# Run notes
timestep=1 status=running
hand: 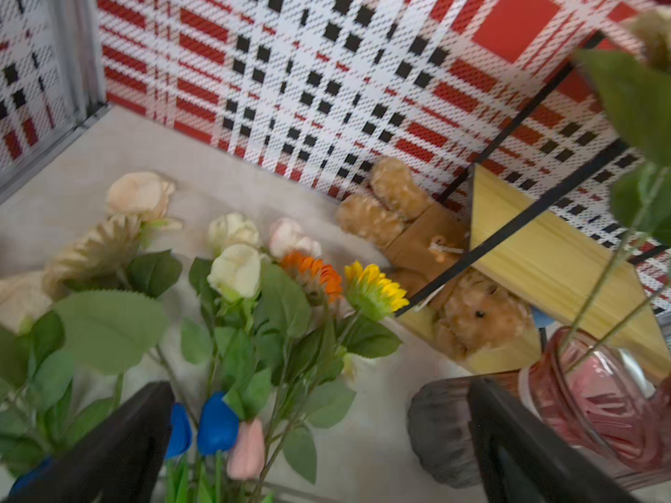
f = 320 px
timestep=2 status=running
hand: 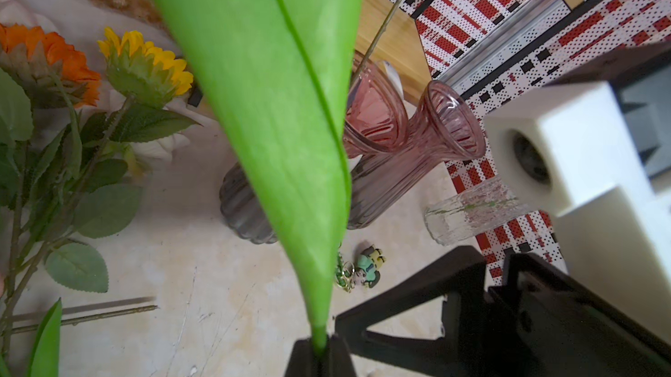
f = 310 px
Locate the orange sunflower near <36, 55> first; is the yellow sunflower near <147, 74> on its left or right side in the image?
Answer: right
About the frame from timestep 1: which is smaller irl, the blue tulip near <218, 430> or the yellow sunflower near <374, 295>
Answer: blue tulip
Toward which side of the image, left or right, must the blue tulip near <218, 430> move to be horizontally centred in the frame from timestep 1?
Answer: right
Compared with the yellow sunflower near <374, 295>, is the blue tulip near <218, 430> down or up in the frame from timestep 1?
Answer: down
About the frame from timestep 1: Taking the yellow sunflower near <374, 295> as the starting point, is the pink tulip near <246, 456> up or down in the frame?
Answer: down
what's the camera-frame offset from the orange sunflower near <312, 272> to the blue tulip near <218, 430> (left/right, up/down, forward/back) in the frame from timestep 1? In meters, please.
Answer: left by 0.080, down by 0.111, back by 0.108
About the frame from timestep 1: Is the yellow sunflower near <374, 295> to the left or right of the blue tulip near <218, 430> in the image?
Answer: right
